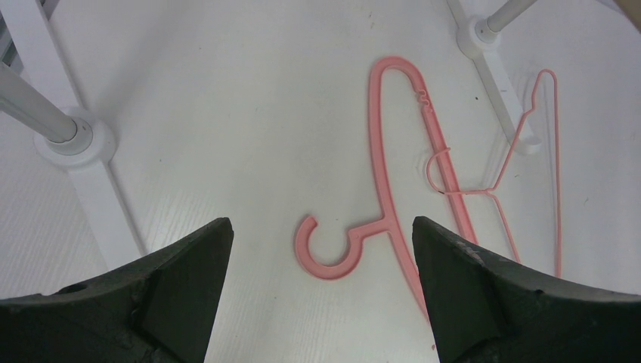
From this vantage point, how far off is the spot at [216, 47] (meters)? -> 0.376 meters
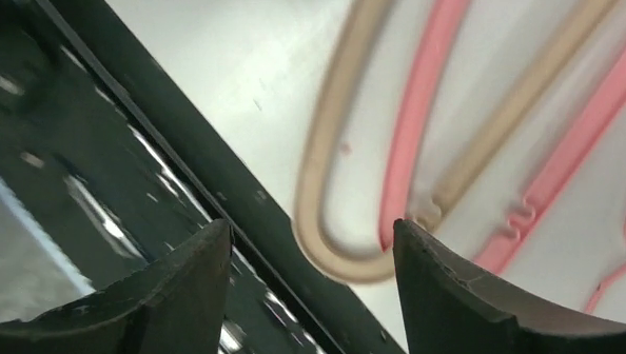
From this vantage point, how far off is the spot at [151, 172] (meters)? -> 0.312 meters
